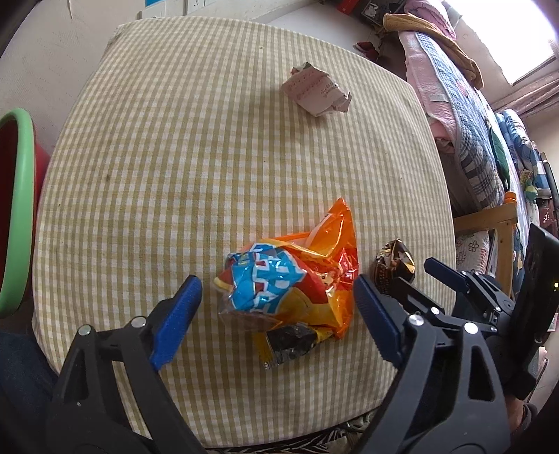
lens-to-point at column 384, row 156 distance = 23 cm
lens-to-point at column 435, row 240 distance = 24 cm
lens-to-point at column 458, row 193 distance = 43 cm
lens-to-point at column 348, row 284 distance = 15 cm
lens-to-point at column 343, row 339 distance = 17 cm
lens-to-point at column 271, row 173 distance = 18 cm
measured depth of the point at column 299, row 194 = 19 cm
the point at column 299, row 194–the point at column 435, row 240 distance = 22 cm
